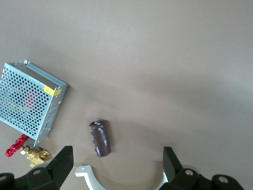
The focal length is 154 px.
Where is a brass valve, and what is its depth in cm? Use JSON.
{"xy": [33, 154], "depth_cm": 31.3}
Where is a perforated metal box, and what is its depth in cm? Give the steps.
Pixel: (32, 101)
Edges: (14, 128), (39, 67)
Size in the image = √((39 − 14)² + (128 − 67)²) = 66 px
True size ≈ 12.3 cm
Distance = focal length × true size ÷ size in the image = 154 × 12.3 ÷ 66 = 28.7 cm
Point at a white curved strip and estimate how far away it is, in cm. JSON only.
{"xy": [91, 175], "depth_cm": 31.2}
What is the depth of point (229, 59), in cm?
23.1
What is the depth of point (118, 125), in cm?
28.6
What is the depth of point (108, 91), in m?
0.28
